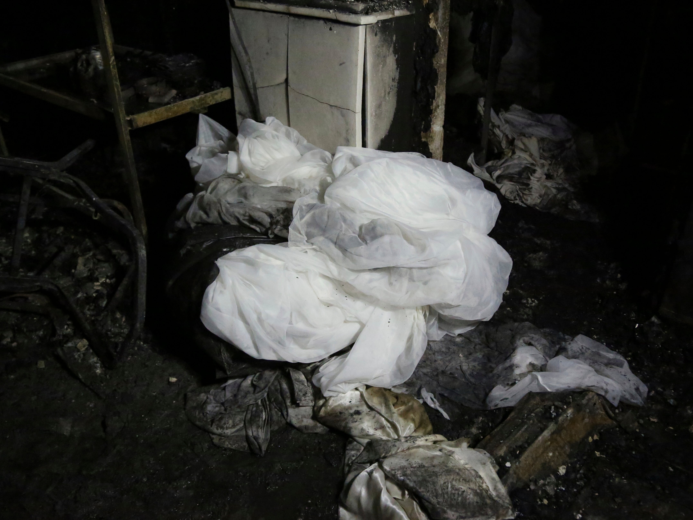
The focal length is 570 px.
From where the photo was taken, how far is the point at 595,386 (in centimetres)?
258

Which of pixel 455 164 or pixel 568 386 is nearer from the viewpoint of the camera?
pixel 568 386

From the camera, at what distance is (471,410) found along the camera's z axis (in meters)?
2.66

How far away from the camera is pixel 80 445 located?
2550 mm

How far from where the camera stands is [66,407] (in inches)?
108

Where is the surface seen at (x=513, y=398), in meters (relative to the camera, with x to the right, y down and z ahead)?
(0.77, 0.63, 2.61)

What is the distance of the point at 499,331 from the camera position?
121 inches

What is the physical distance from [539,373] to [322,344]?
1031 millimetres

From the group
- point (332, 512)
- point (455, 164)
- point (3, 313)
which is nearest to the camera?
point (332, 512)

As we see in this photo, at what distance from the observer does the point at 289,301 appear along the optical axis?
2383 mm

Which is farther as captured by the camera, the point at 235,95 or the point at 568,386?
the point at 235,95

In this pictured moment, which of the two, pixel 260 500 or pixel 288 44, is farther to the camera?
pixel 288 44

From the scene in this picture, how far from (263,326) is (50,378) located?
1.29 metres

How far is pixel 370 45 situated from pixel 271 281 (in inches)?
50.6

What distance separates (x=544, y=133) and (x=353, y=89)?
98.2 inches

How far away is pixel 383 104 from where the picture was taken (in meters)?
3.06

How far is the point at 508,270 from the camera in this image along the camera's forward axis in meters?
2.83

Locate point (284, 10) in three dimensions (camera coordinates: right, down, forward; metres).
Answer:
(-0.31, -1.27, 2.92)

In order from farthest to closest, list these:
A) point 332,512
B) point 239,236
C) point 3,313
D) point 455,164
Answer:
point 455,164
point 3,313
point 239,236
point 332,512

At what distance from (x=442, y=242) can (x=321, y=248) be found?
53cm

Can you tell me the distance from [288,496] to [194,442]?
1.70 ft

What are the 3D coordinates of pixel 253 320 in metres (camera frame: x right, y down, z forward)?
(-0.38, 0.25, 2.34)

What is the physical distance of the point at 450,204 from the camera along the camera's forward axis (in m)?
2.77
